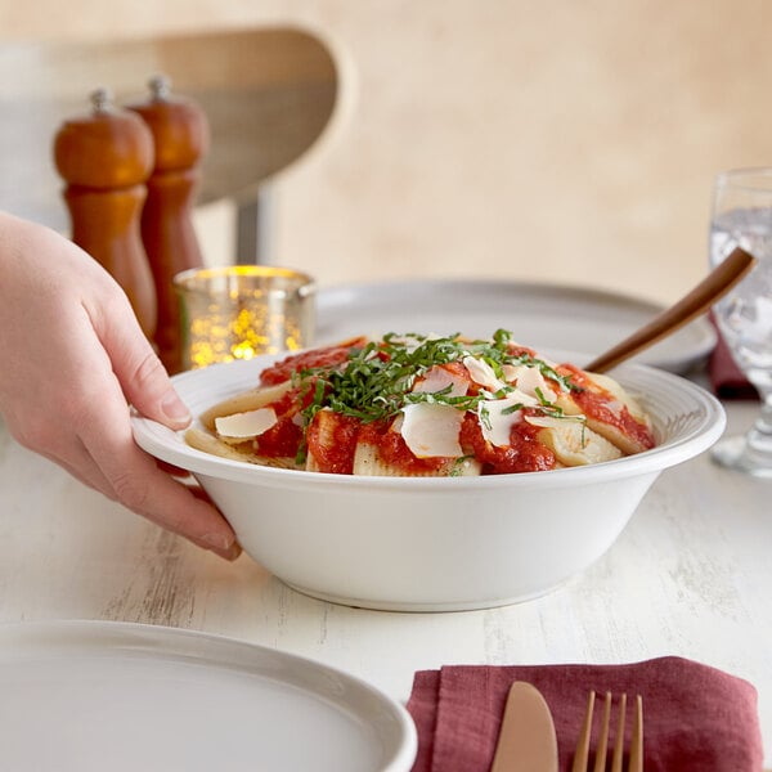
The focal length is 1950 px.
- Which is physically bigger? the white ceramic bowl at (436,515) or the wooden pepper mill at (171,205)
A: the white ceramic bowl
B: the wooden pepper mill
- A
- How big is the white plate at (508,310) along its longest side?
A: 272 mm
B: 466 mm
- A
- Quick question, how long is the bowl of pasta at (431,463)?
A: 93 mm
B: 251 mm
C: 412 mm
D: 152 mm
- B
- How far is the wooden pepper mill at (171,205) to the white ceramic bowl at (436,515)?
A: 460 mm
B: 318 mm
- A
